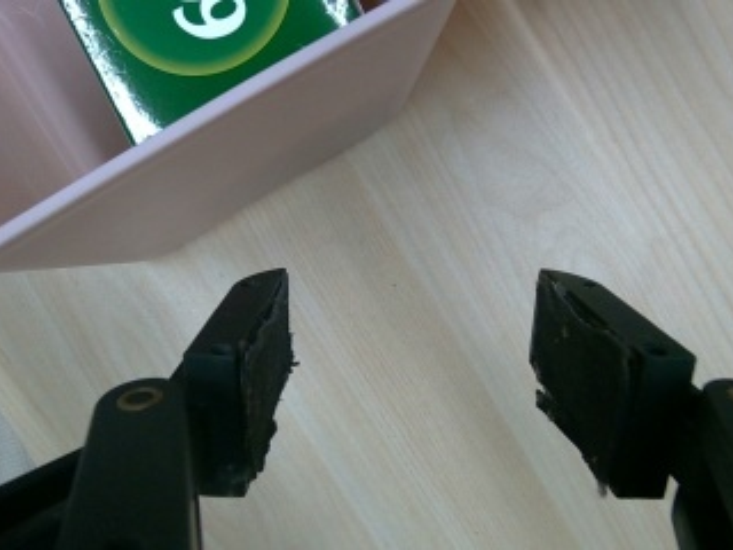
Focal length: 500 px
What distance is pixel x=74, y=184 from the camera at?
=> Roughly 8.9 cm.
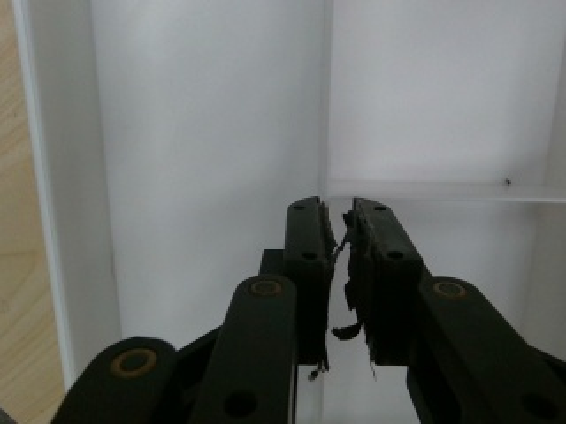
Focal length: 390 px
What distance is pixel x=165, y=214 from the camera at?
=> Roughly 13.4 cm.
